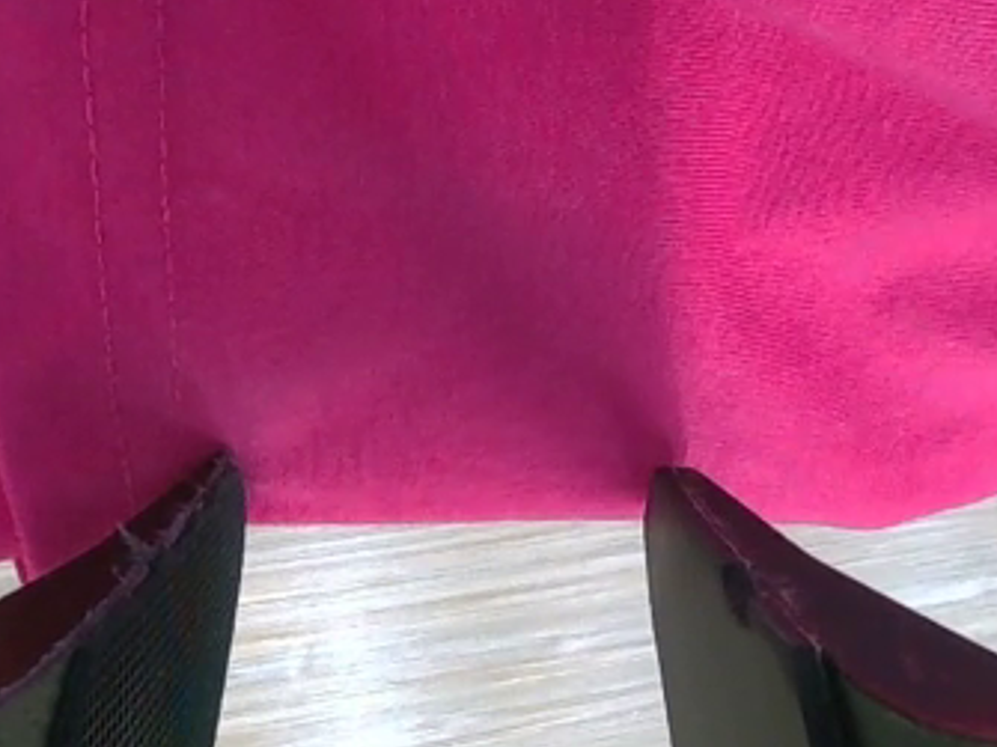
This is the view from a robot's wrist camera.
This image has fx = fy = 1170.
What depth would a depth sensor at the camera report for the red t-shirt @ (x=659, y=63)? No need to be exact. 0.13 meters
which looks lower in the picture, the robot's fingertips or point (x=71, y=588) point (x=71, y=588)
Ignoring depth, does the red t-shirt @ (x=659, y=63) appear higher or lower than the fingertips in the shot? higher
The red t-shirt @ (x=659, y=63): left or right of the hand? right
